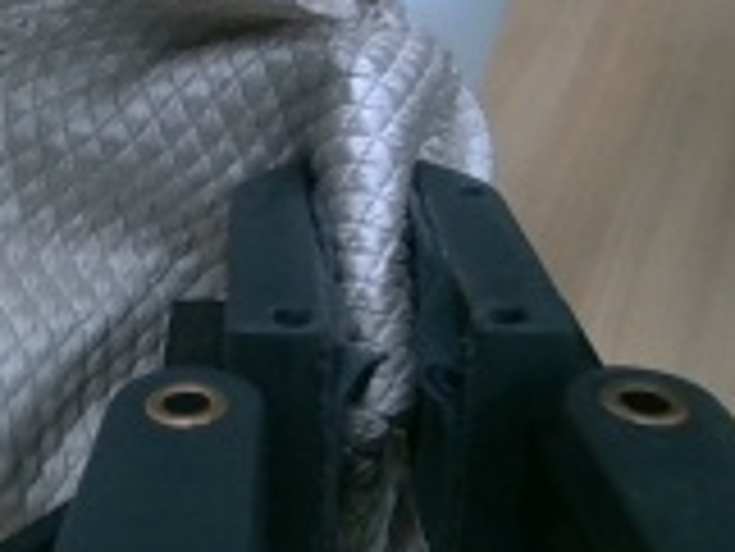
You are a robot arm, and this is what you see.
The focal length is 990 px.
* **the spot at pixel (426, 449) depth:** 3.5 inches
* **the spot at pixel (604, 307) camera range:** 9.8 inches
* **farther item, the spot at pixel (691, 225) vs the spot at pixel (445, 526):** the spot at pixel (691, 225)
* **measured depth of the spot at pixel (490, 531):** 3.2 inches
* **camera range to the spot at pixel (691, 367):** 9.6 inches
